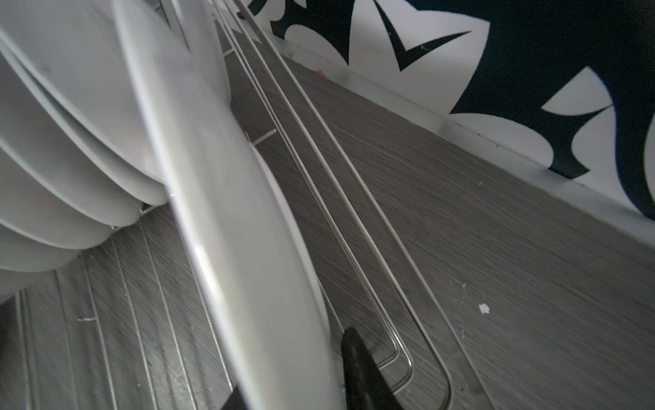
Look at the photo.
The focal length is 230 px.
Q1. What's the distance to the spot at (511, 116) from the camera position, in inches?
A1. About 7.8in.

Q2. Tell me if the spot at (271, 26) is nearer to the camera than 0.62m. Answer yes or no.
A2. Yes.

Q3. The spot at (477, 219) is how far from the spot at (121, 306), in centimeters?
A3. About 33.4cm.

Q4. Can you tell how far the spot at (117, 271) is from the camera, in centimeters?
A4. About 23.0cm.

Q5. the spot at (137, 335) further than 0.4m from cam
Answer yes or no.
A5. No.

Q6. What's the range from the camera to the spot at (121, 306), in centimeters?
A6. About 22.0cm.

